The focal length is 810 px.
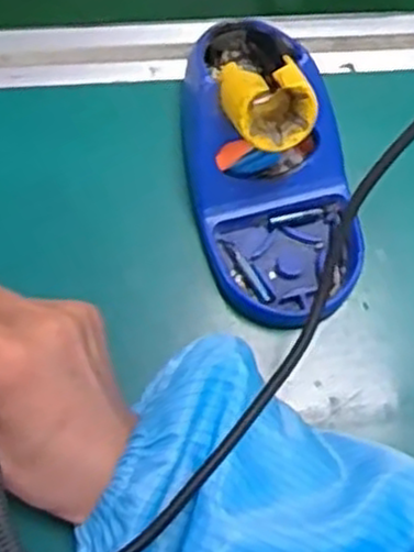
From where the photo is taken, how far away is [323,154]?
40.5 cm

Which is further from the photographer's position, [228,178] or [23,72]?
[23,72]

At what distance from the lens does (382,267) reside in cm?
42.4

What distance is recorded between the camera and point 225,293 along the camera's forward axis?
0.412 m

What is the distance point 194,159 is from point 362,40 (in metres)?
0.142

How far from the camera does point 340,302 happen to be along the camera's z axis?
0.414 meters

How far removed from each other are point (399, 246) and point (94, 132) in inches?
6.92

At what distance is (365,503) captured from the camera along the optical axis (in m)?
0.333

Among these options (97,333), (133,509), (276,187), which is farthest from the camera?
(276,187)

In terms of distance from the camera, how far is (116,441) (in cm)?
35.9

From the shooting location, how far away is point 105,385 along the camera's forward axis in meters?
0.362

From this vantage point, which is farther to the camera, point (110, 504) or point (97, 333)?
point (97, 333)

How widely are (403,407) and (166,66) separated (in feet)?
0.737

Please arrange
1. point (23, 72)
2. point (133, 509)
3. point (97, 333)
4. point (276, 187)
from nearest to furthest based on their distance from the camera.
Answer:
point (133, 509) < point (97, 333) < point (276, 187) < point (23, 72)

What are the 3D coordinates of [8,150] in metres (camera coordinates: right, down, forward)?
(-0.109, -0.069, 0.442)

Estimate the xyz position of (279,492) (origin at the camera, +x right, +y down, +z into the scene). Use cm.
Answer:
(2.9, 8.5, 33.2)

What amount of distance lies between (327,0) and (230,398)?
25.8cm

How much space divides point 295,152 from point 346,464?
0.513 ft

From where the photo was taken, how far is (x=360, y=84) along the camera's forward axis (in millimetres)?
454

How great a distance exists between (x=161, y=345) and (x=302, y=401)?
0.245ft

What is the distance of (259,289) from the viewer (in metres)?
0.412

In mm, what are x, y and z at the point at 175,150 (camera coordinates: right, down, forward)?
(-17, -69, 438)

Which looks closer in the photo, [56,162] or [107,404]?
[107,404]
